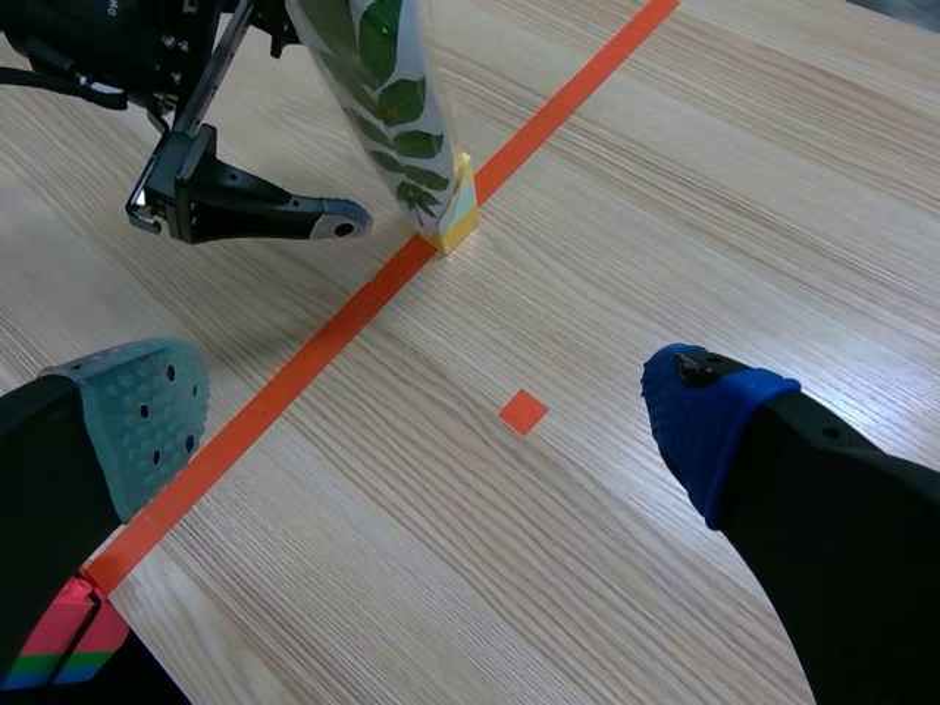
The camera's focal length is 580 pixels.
Determine whether the small orange-red tape square near (x=522, y=410) is wider than 0.35 inches. yes
Distance of the small orange-red tape square near (x=522, y=410) from the lens? approximately 12.5 inches
I'm wondering how far the small orange-red tape square near (x=522, y=410) is from the small yellow block near (x=457, y=216). approximately 4.7 inches
